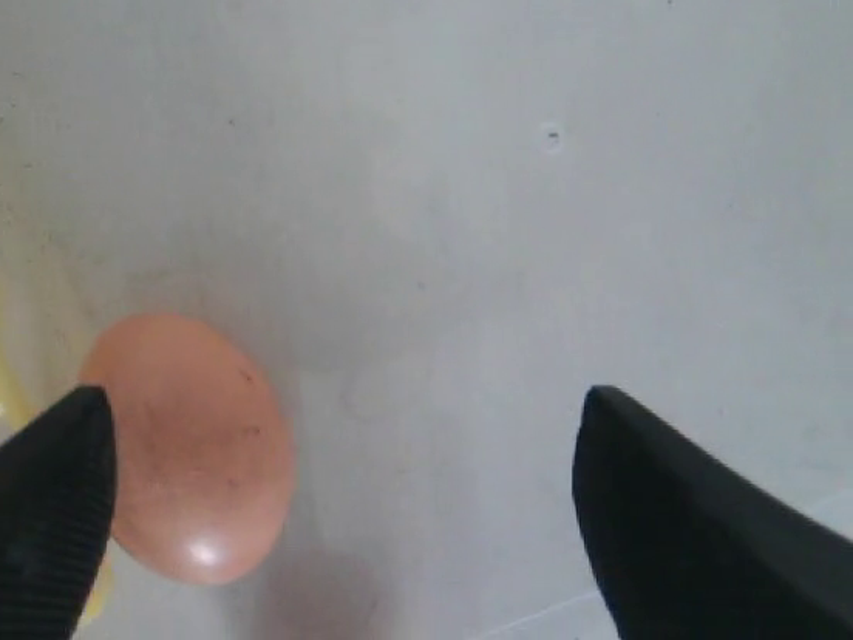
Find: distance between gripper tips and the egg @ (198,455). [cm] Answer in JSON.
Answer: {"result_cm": 3.4}
